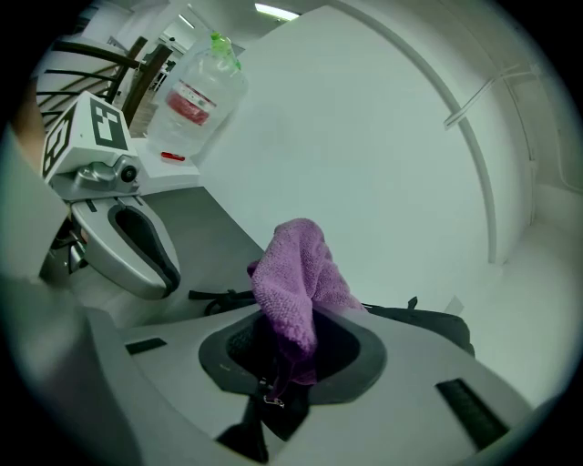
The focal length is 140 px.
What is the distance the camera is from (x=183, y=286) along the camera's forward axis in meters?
0.336

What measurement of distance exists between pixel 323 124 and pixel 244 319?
69.8 cm

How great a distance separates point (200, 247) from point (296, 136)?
2.013 ft

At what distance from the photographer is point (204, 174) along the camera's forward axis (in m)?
0.649

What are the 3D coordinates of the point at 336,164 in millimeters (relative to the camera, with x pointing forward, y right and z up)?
(554, 185, 312)

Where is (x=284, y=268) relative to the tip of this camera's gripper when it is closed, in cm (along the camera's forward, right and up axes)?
(-1.4, 0.0, 3.0)

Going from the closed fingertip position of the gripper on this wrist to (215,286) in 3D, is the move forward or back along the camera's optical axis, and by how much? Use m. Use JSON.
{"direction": "forward", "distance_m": 0.317}

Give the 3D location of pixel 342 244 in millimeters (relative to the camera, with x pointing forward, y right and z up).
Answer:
(687, 245, -49)

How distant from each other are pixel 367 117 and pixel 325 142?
0.229 meters

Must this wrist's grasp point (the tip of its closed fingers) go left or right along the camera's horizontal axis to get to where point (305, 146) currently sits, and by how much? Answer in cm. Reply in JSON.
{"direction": "right", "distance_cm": 5.6}

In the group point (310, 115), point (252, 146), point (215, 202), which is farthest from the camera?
point (215, 202)

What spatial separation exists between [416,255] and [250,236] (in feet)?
3.173

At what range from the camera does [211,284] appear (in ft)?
1.370

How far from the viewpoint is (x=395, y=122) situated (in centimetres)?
43.5

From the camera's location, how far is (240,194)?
0.667 m

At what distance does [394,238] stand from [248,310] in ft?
2.566

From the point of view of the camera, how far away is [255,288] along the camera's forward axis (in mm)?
82

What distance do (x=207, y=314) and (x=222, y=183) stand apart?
61.6cm

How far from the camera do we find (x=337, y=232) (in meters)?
0.667

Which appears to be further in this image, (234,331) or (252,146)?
(252,146)

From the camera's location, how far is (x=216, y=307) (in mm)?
366

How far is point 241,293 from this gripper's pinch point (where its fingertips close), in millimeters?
311

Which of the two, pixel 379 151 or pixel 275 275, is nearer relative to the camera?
pixel 275 275

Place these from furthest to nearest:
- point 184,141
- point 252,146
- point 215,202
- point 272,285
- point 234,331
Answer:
point 215,202, point 252,146, point 184,141, point 272,285, point 234,331

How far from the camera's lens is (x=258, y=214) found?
2.274ft

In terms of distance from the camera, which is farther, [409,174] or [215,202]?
[215,202]

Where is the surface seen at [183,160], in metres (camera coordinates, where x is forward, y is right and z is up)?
(0.467, -0.492, 0.330)
